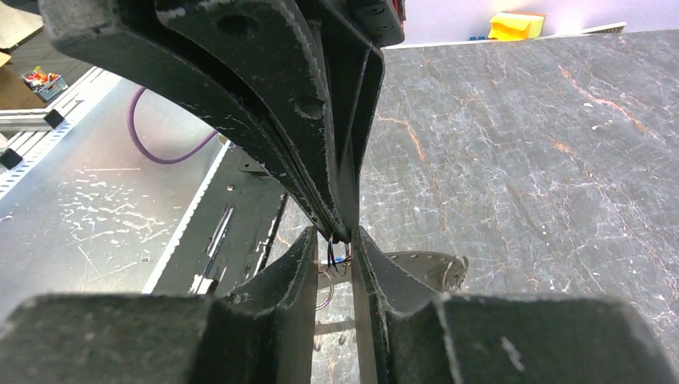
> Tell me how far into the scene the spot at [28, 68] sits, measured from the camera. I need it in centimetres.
291.9
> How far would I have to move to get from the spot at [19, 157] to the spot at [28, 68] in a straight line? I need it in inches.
129.1
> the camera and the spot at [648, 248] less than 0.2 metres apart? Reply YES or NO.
NO
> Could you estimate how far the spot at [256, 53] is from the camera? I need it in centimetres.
7.3
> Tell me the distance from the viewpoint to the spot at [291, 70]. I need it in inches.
3.1
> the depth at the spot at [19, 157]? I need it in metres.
0.590
